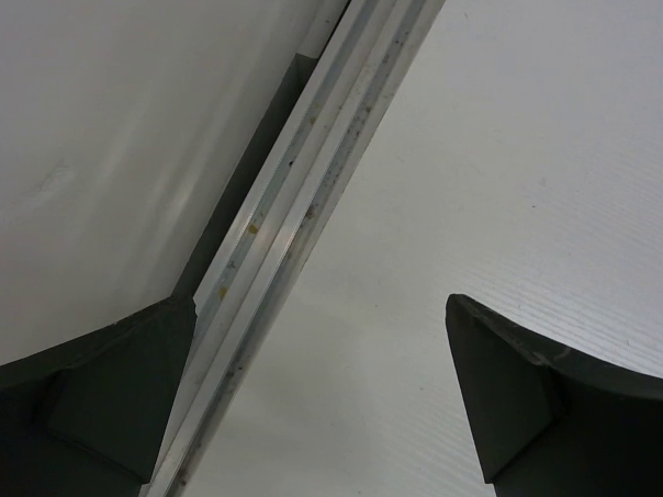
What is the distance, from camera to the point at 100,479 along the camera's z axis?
0.294ft

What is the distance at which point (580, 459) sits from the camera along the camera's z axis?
67mm

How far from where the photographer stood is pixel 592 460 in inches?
2.53

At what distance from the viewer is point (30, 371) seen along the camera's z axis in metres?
0.08

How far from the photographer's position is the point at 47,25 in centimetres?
21.3

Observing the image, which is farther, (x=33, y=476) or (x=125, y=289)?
(x=125, y=289)

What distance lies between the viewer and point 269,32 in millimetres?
288

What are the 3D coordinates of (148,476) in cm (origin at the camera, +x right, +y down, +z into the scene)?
(-4.8, 6.1, 11.3)

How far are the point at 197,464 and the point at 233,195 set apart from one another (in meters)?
0.17

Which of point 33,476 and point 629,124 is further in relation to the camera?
point 629,124

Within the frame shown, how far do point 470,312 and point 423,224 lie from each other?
0.423 feet

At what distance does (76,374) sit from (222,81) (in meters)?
0.23

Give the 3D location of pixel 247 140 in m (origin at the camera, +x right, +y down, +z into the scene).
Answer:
(-0.058, -0.075, 0.301)

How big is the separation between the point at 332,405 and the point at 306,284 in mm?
67

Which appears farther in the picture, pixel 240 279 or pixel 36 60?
pixel 240 279

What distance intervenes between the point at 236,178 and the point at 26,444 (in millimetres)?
242

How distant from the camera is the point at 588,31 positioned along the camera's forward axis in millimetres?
270

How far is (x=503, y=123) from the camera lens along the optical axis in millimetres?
259

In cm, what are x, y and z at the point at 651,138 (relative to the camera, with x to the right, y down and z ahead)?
(19.2, -6.6, 25.1)

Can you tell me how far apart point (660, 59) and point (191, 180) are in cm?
30.0

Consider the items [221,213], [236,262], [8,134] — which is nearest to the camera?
[8,134]

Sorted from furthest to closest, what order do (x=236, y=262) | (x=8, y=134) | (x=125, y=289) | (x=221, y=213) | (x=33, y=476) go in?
(x=221, y=213)
(x=236, y=262)
(x=125, y=289)
(x=8, y=134)
(x=33, y=476)

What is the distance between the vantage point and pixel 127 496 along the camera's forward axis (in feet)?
0.33
